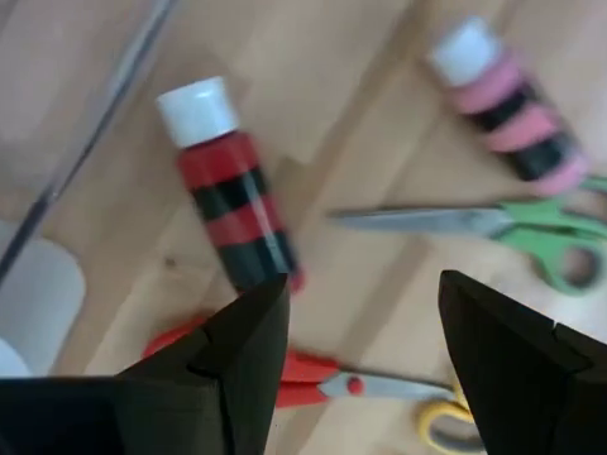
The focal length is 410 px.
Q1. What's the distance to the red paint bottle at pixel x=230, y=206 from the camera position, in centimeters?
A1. Estimated at 17.2 centimeters.

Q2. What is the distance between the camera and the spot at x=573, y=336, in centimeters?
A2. Around 6.6 centimeters.

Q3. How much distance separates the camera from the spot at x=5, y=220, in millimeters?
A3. That's 188 millimeters.

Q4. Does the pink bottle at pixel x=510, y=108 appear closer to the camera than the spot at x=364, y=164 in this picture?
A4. yep

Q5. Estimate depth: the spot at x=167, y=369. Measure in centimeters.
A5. Maybe 6.3 centimeters.

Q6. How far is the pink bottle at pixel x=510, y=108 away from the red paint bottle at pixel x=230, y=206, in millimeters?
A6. About 132 millimeters.

